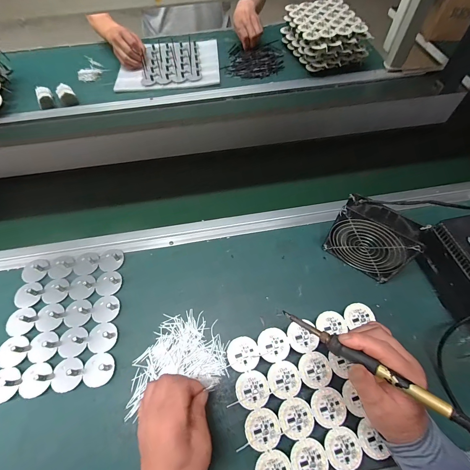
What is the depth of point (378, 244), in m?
0.386
